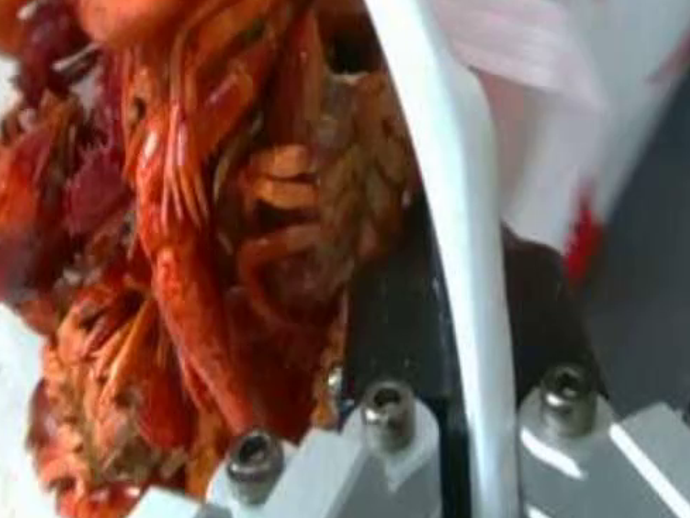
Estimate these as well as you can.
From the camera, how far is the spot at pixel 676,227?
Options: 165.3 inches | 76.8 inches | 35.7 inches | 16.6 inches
16.6 inches
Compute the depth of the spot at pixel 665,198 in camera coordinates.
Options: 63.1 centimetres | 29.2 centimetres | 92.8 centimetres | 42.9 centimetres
42.9 centimetres
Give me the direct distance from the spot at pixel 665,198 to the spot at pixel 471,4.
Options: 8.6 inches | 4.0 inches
8.6 inches
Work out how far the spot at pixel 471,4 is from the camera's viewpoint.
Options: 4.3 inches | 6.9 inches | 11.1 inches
11.1 inches
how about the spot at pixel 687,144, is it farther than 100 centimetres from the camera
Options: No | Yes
No
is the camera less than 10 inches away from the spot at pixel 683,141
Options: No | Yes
No
